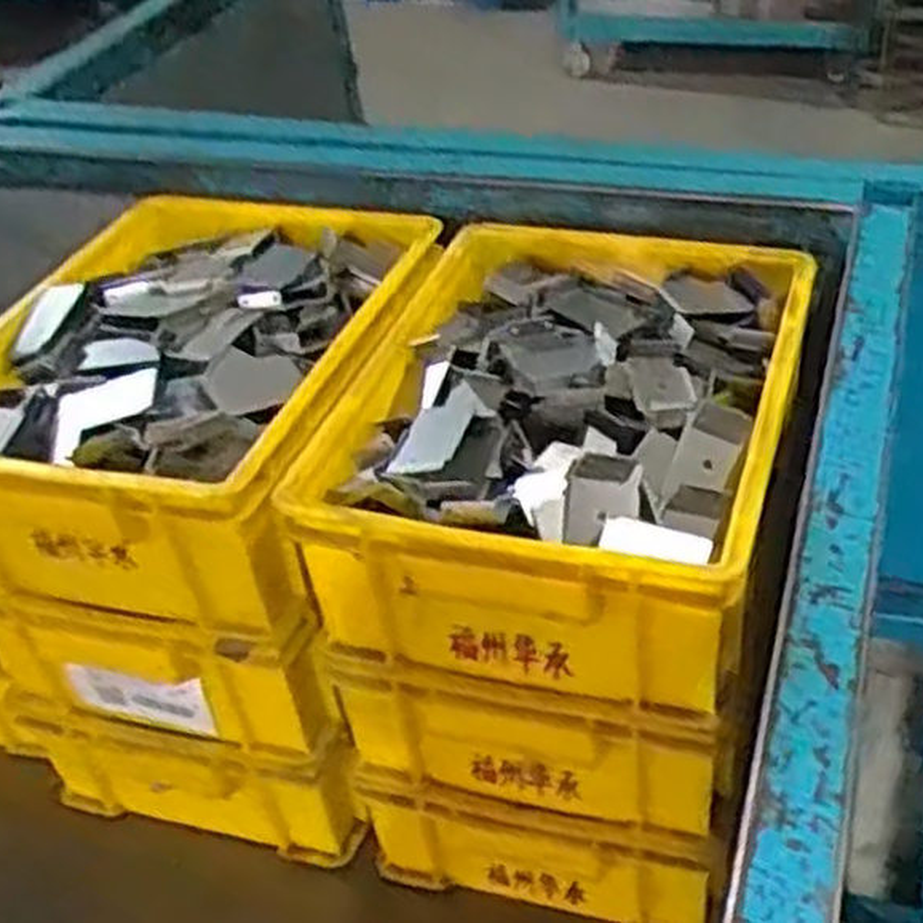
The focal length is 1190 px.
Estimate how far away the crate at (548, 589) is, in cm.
77.0
